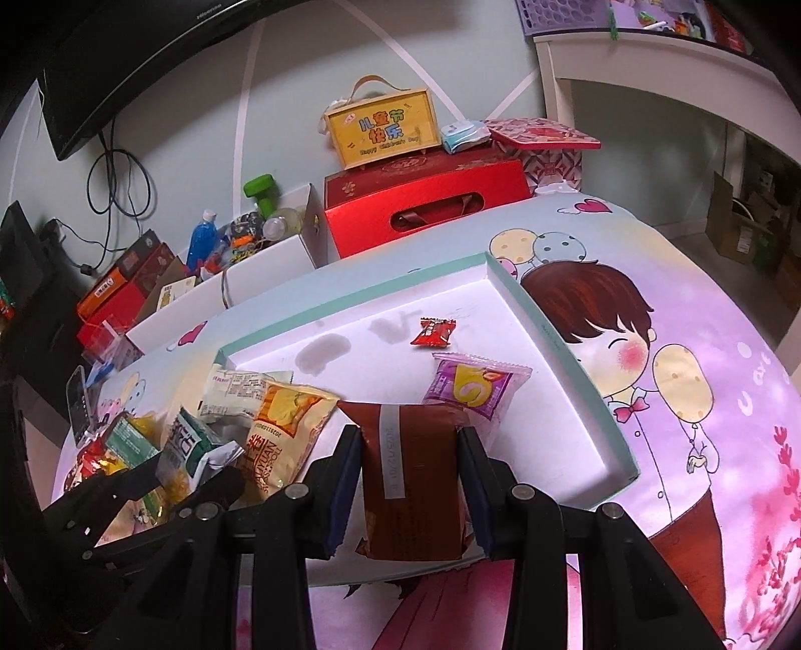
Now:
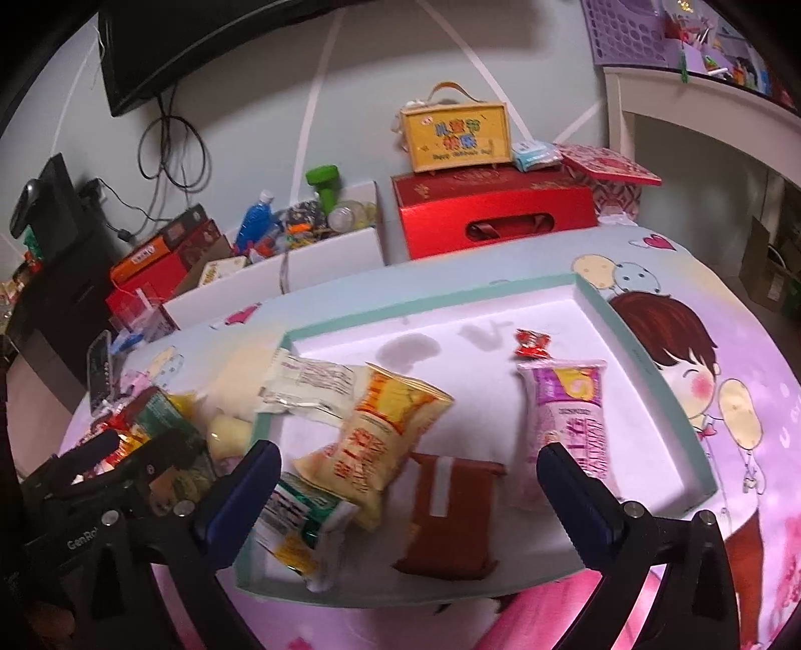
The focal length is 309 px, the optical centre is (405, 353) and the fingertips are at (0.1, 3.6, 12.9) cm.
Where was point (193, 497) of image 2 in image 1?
[157, 506]
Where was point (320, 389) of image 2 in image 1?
[244, 398]
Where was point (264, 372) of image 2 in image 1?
[203, 387]
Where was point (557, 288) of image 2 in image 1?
[468, 270]
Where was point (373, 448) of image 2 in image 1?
[267, 450]
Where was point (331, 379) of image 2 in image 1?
[253, 387]
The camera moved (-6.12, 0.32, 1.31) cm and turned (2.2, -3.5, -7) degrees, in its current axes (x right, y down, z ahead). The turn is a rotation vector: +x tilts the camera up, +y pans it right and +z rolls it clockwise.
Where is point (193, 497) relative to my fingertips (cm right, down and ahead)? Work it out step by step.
Match in image 1: (157, 506)
Lens distortion: too large to triangulate
Depth ≈ 18.1 cm
Right of the camera ≈ -16.7 cm
Down from the camera ≈ 11.4 cm
Offset = (right, down, depth) − fingertips = (-16.7, 11.4, 18.1) − (0.1, 3.6, 12.9) = (-16.8, 7.8, 5.2) cm
Would the fingertips close on that exact spot? no
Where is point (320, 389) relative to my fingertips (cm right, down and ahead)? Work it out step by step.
Match in image 1: (244, 398)
Lens distortion: too large to triangulate
Depth ≈ 22.7 cm
Right of the camera ≈ -6.4 cm
Down from the camera ≈ 2.7 cm
Offset = (right, down, depth) − fingertips = (-6.4, 2.7, 22.7) − (0.1, 3.6, 12.9) = (-6.5, -0.9, 9.8) cm
Would the fingertips close on that exact spot? no
